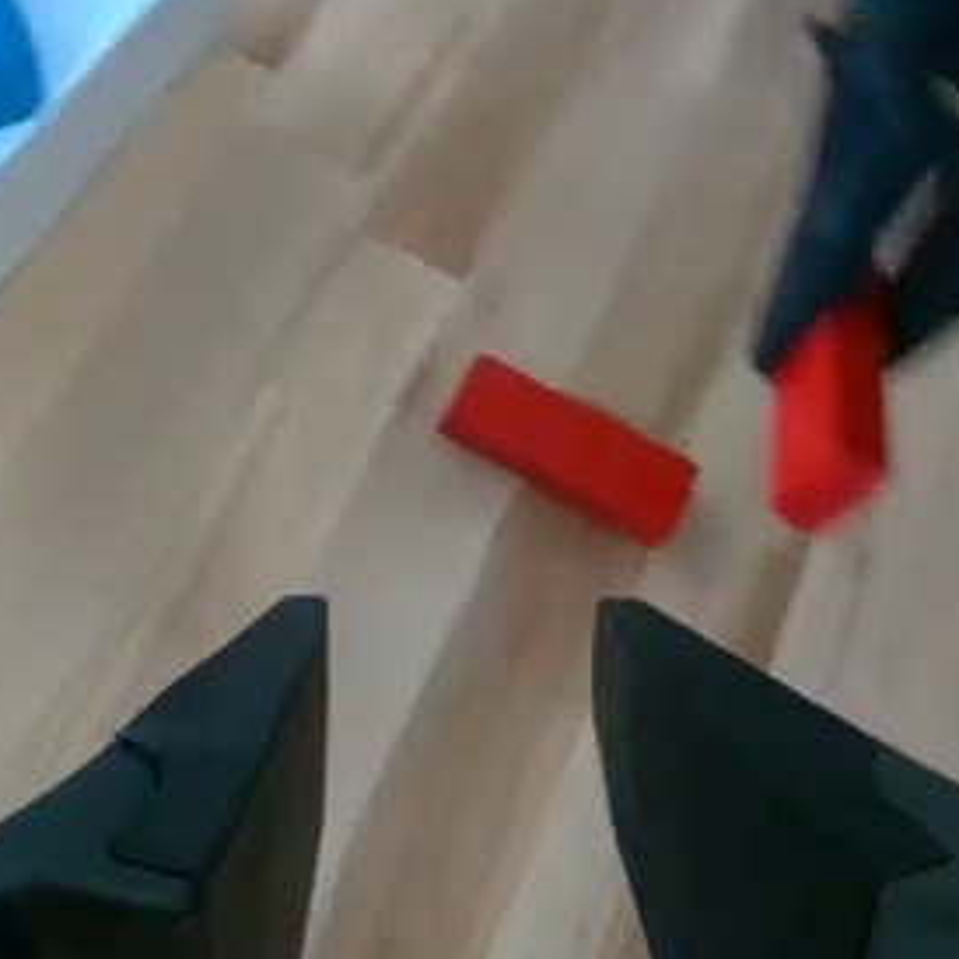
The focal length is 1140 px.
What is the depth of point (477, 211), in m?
0.381
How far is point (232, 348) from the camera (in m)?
0.350
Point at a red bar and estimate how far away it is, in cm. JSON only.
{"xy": [519, 425], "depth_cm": 33.5}
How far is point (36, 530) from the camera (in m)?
0.319
